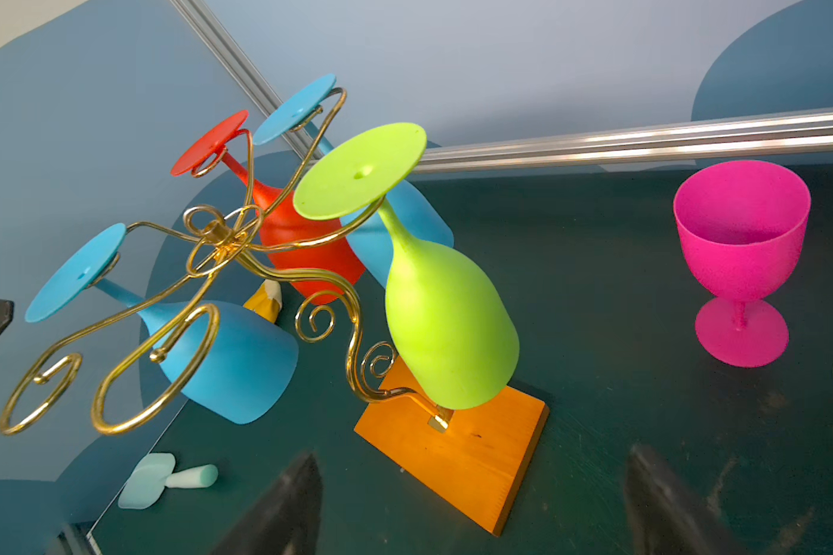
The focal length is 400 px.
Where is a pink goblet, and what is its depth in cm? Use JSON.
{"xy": [741, 206], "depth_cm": 33.6}
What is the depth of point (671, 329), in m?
0.424
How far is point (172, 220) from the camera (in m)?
0.744
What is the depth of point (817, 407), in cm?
33.2
